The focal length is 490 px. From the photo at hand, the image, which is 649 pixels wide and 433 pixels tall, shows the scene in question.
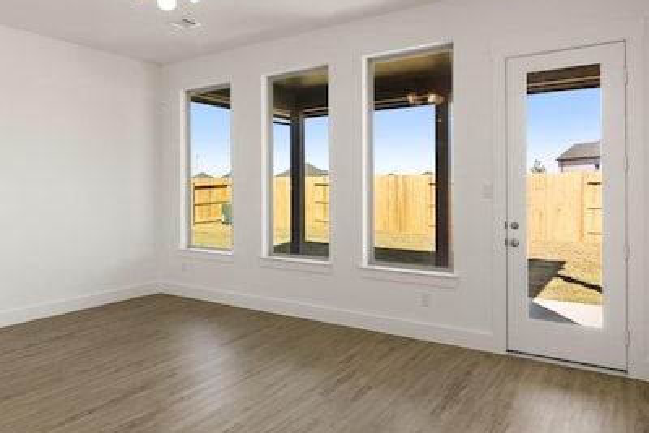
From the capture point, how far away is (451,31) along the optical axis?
434 centimetres

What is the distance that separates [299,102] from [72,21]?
251cm

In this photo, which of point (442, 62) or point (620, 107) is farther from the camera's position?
point (442, 62)

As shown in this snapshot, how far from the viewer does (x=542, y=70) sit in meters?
3.98

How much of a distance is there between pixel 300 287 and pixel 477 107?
251 cm

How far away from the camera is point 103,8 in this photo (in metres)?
4.26

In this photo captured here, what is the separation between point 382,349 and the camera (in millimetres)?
4278

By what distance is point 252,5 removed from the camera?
4297mm

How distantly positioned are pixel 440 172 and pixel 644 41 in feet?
6.04

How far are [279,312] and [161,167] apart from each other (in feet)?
8.55

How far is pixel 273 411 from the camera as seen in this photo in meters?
3.07

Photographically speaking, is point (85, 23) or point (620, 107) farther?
point (85, 23)

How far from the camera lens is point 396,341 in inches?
177

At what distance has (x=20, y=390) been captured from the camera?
10.7 feet

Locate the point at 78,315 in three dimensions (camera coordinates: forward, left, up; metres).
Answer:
(5.22, 2.71, -1.08)

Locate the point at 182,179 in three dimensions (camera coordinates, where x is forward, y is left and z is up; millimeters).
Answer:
(6287, 1877, 493)

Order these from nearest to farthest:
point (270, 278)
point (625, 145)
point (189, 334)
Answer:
point (625, 145) < point (189, 334) < point (270, 278)

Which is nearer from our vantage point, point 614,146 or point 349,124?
point 614,146

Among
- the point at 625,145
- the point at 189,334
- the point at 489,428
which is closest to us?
the point at 489,428

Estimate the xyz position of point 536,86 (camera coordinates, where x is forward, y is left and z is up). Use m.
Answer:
(4.03, -1.67, 1.04)

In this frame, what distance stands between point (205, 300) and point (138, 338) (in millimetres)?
1513

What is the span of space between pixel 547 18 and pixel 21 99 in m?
4.98

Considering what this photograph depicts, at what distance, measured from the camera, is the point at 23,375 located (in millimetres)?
3529
